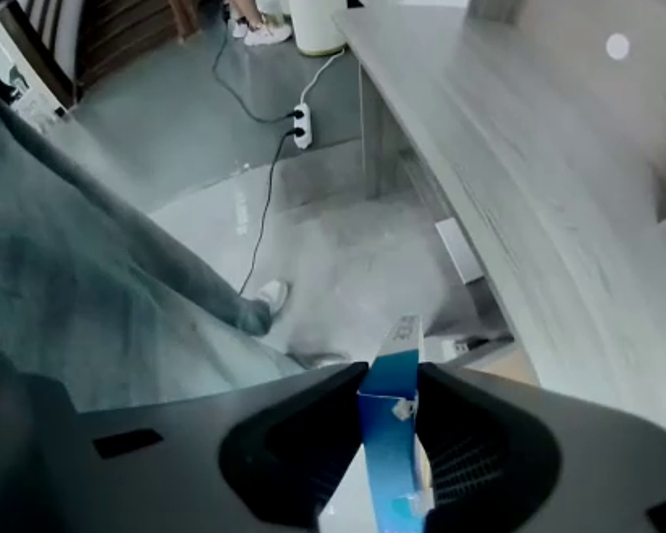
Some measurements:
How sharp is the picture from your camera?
Rather soft and slightly blurry

What's the depth of the spot at pixel (x=413, y=307) in this frame? [centimetres] Reply in plain English.
Depth: 86.2 centimeters.

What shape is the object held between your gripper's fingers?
Long, narrow and box-like

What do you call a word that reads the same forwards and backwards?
A word that reads the same in both directions is called a palindrome.

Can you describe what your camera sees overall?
Your black gripper fingers are holding a narrow blue and white box above a grey floor. A pale desk runs along the right side, and a person in loose blue-grey trousers stands on the left. Further back, cords are plugged into a white power strip, and another person's feet in white shoes are visible near the top.

